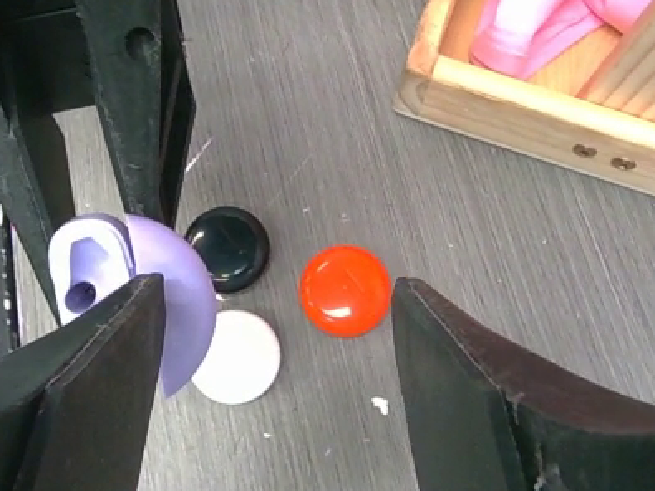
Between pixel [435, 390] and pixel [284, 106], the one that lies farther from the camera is pixel [284, 106].
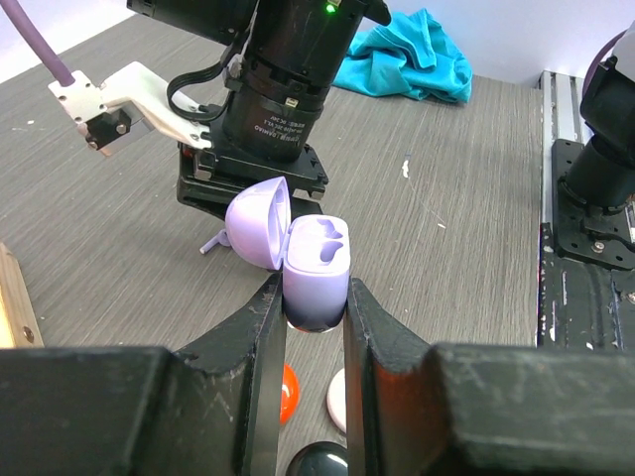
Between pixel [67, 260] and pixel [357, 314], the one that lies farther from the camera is pixel [67, 260].
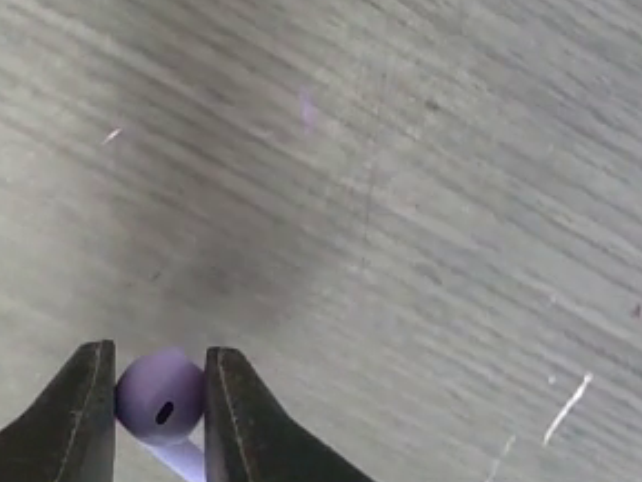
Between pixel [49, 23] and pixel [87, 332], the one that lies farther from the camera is pixel [87, 332].
